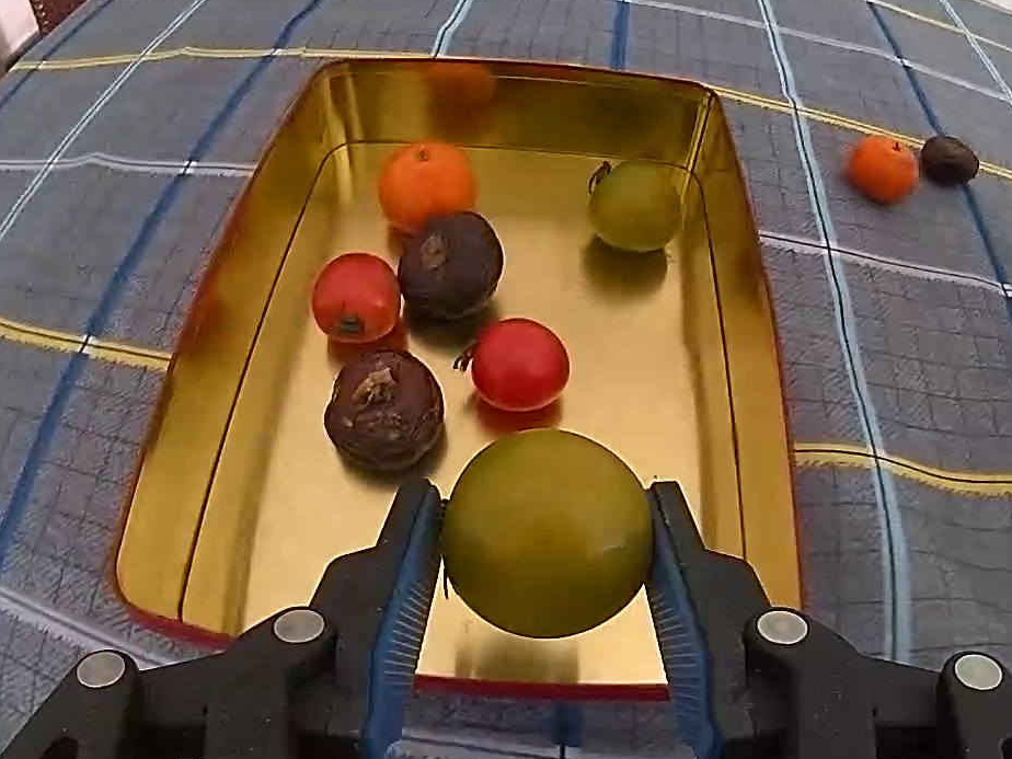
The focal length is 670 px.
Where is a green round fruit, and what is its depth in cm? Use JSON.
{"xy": [547, 533], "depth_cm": 10.0}
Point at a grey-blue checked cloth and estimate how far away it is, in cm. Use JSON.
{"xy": [972, 414], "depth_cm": 23.5}
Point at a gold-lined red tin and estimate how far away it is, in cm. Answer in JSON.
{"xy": [758, 348], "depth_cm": 20.4}
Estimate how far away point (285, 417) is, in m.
0.221
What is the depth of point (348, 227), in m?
0.278
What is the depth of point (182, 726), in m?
0.061
